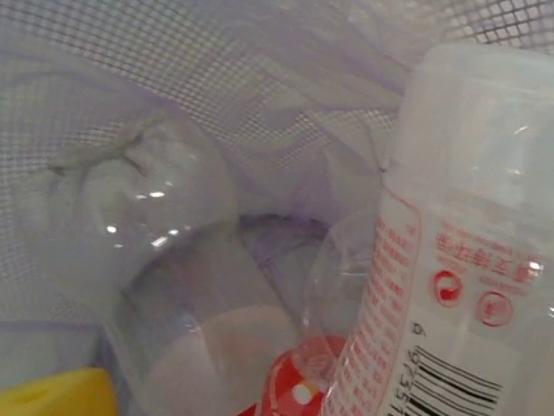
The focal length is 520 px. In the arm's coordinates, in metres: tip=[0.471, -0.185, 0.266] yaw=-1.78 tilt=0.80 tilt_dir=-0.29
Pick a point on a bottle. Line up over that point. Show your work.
Bottle: at (546, 179)
Going straight down, the gripper lands at: (358, 394)
Offset right in the image ~ 0.026 m
Offset up in the image ~ 0.031 m
Image right, in the arm's axes = (cos(yaw), sin(yaw)) = (cos(-1.78), sin(-1.78)) = (-0.208, -0.978)
Image up, in the arm's axes = (-sin(yaw), cos(yaw)) = (0.978, -0.208)
Move = offset right * image right + offset up * image up = 0.026 * (-0.208, -0.978) + 0.031 * (0.978, -0.208) = (0.025, -0.032) m
New position = tip + move = (0.471, -0.185) + (0.025, -0.032) = (0.496, -0.217) m
Length of the move = sqrt(0.025**2 + (-0.032)**2) = 0.041 m
Lined up before the move (within 0.02 m)? 0.041 >= 0.02, so no
